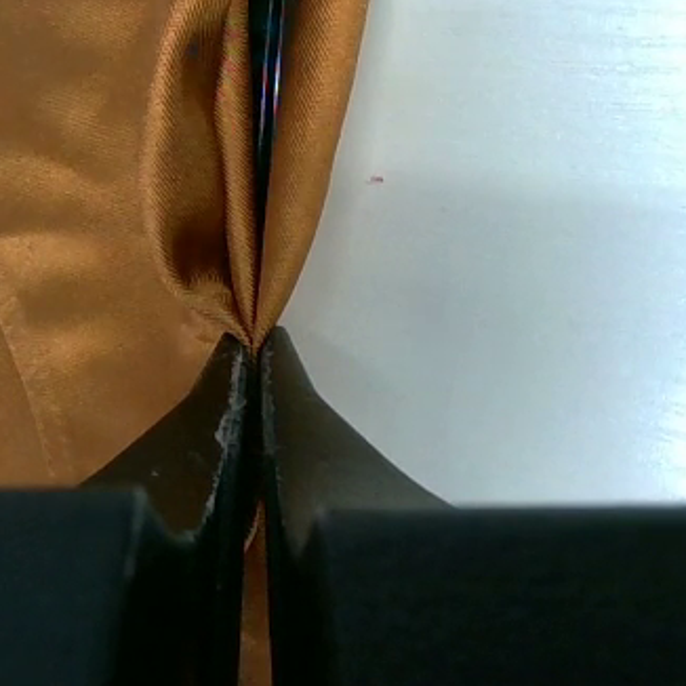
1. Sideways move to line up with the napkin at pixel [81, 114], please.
Left: 4 cm
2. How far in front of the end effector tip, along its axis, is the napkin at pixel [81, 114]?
5 cm
